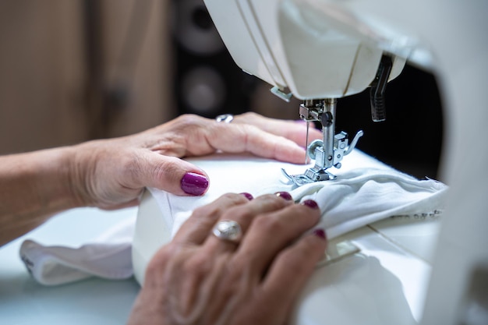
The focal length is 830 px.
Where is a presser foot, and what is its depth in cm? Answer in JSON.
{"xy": [309, 177], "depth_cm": 53.3}
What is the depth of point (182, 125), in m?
0.612
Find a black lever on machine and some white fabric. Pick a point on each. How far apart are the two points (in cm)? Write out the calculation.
Black lever on machine: pixel (380, 90), depth ≈ 50.8 cm
White fabric: pixel (254, 178), depth ≈ 54.6 cm
Offset in the image plane ≈ 9.3 cm
Depth offset = 54.6 − 50.8 = 3.8 cm
Total distance = √(offset in the image plane² + depth offset²) = √(9.3² + 3.8²) = 10.0 cm
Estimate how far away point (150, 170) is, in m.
0.547
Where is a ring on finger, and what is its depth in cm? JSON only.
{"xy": [228, 231], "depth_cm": 45.4}
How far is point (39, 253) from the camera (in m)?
0.568
